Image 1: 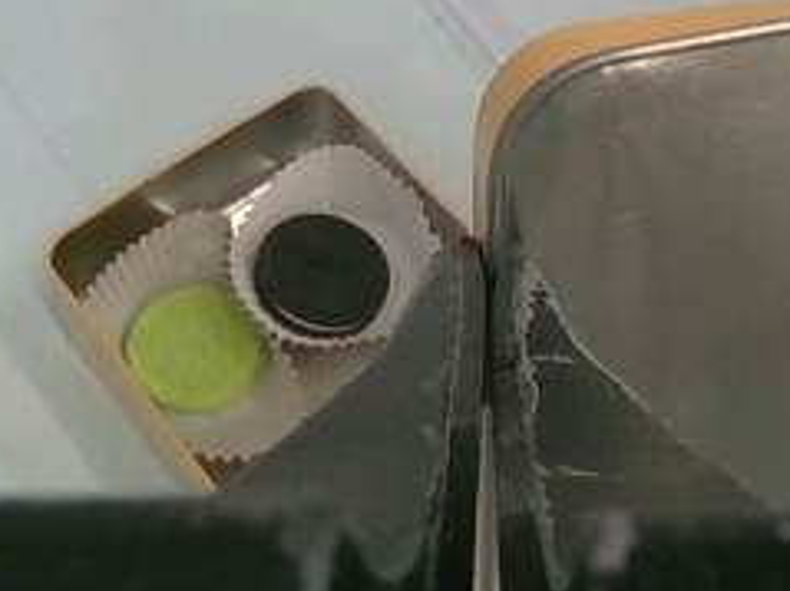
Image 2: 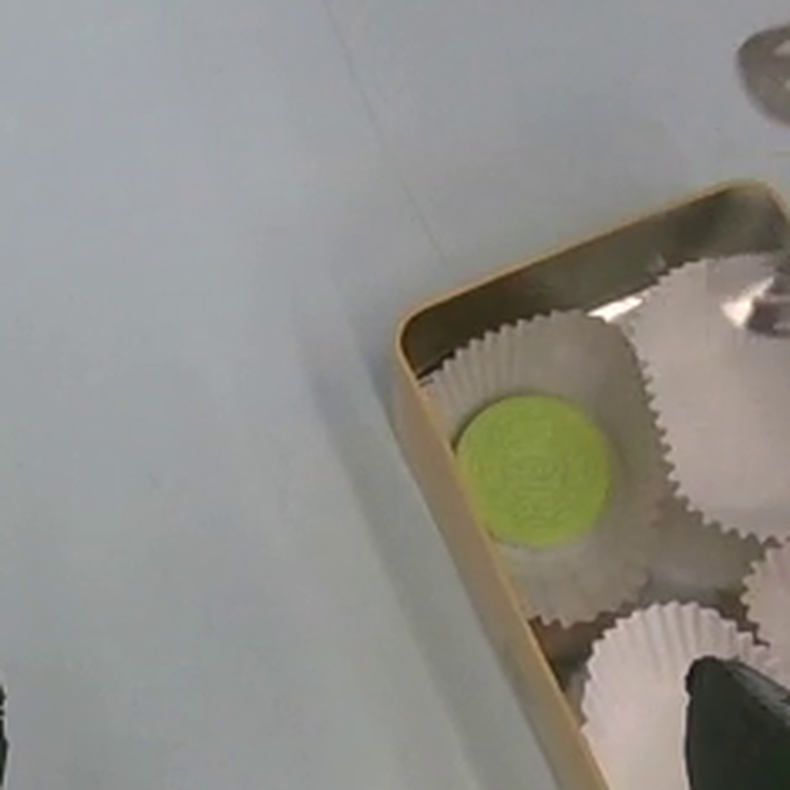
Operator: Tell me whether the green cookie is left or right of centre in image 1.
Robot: left
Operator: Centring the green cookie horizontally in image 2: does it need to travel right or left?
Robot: left
